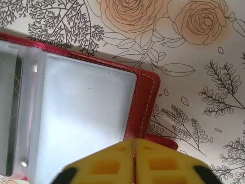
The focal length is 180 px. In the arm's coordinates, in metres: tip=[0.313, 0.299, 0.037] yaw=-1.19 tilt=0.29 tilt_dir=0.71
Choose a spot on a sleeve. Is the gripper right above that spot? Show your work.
Sleeve: at (14, 108)
Spot straight below the gripper: (136, 130)
Error right in the picture ≈ -0.084 m
Error up in the picture ≈ 0.013 m
Picture right, in the arm's axes = (cos(yaw), sin(yaw)) = (cos(-1.19), sin(-1.19)) = (0.372, -0.928)
Picture up, in the arm's axes = (-sin(yaw), cos(yaw)) = (0.928, 0.372)
Move = error right × picture right + error up × picture up = -0.084 × (0.372, -0.928) + 0.013 × (0.928, 0.372) = (-0.019, 0.083) m
Goal = tip + move = (0.313, 0.299) + (-0.019, 0.083) = (0.294, 0.382) m
Distance to move = √((-0.019)² + 0.083²) = 0.085 m
Lined up (within 0.02 m)? 0.085 ≥ 0.02, so no
